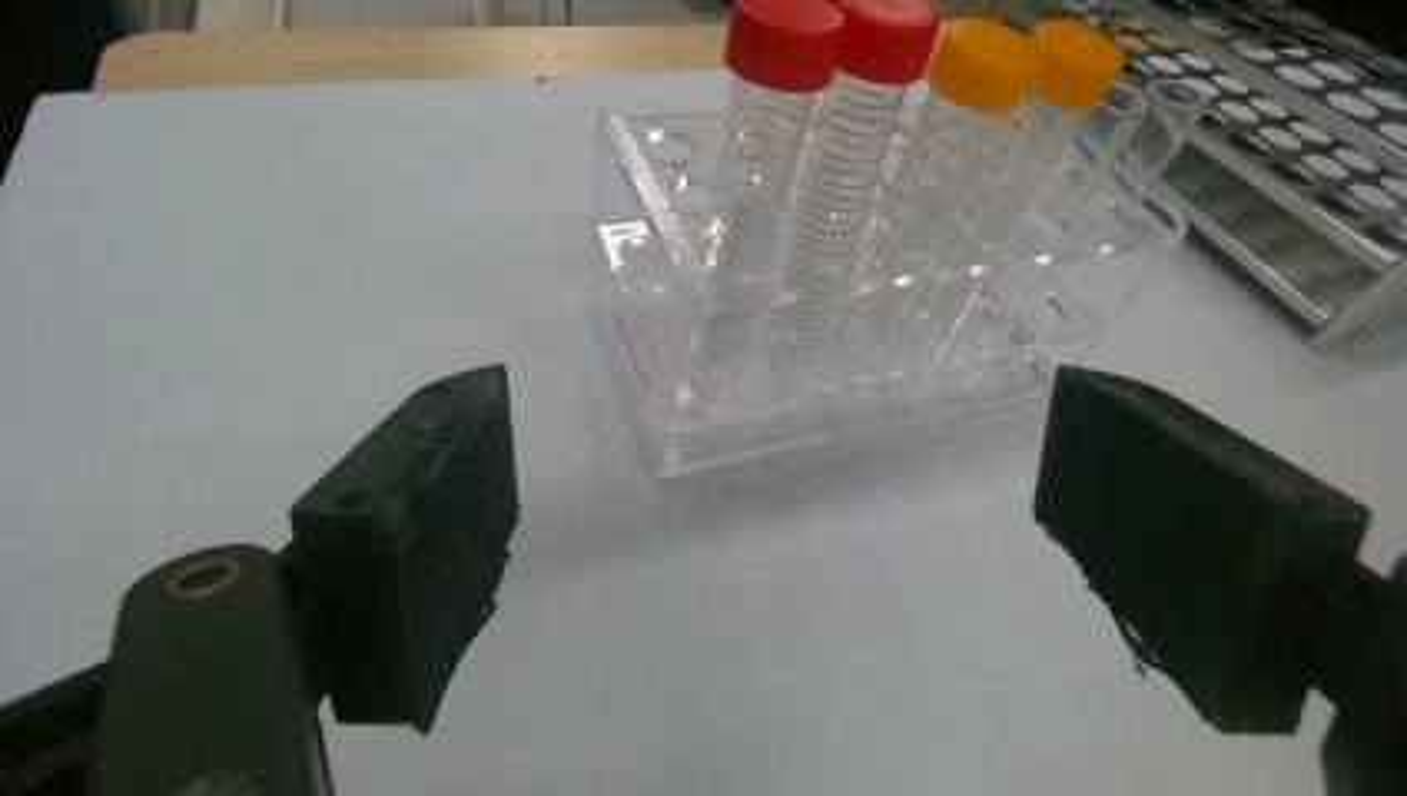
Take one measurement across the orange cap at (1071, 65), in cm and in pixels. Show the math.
True size ~ 1.7 cm
Edge pixels: (1037, 49), (1109, 84)
Size in pixels = sqrt((1109 - 1037)**2 + (84 - 49)**2) = 80 px
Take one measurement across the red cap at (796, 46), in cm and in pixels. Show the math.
True size ~ 1.9 cm
Edge pixels: (728, 46), (837, 46)
Size in pixels = 837 - 728 = 109 px
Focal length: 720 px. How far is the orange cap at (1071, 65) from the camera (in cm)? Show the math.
Depth = focal length * true size / size in pixels = 720 * 1.7 / 80 = 15.3 cm
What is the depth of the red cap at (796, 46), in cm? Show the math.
Depth = focal length * true size / size in pixels = 720 * 1.9 / 109 = 12.6 cm
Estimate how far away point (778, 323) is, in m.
0.197
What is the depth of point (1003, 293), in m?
0.209
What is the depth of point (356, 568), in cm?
6.4
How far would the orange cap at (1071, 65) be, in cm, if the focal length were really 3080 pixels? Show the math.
Depth = focal length * true size / size in pixels = 3080 * 1.7 / 80 = 65.5 cm
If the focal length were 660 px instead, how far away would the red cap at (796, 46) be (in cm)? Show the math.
Depth = focal length * true size / size in pixels = 660 * 1.9 / 109 = 11.5 cm
